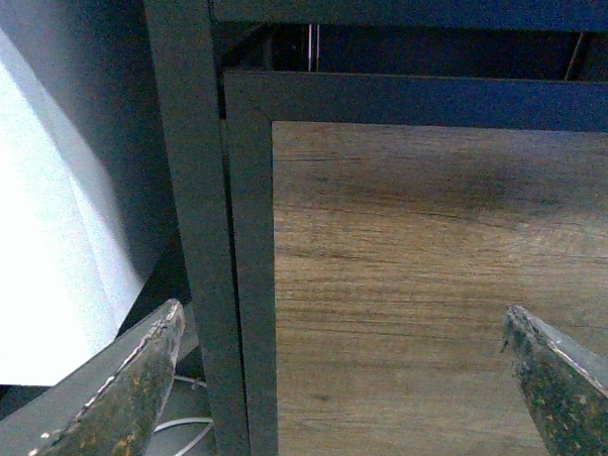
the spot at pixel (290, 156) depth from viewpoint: 23.7 centimetres
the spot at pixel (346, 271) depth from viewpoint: 28.5 centimetres
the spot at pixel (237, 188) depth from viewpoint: 24.0 centimetres
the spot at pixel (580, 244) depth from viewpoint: 26.5 centimetres
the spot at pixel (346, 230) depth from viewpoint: 26.5 centimetres
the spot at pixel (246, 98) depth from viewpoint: 20.9 centimetres
